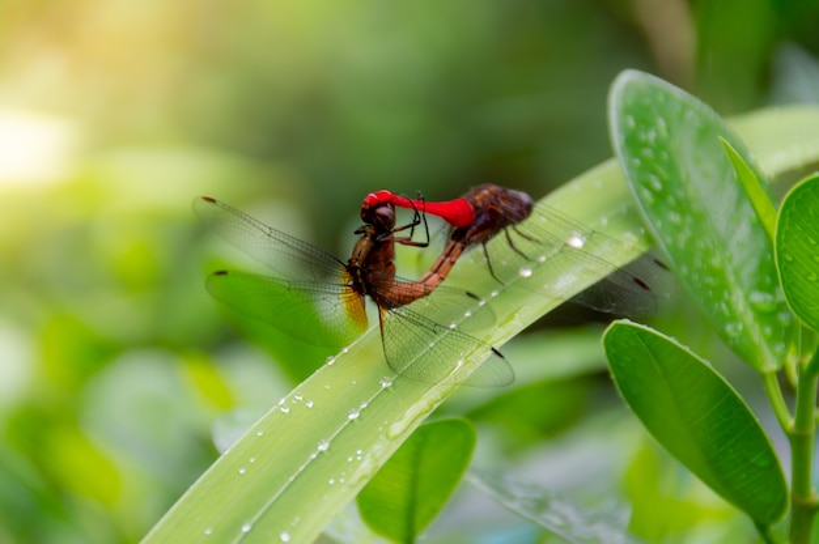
narrower than 4.2 cm, the green leaf at pixel (701, 213)?

Yes

What's the overall length of the green leaf at pixel (701, 213) in cm? Just the number.

5.8

Please, the length of the mating dragonfly pair in cm? Just the number.

9.0

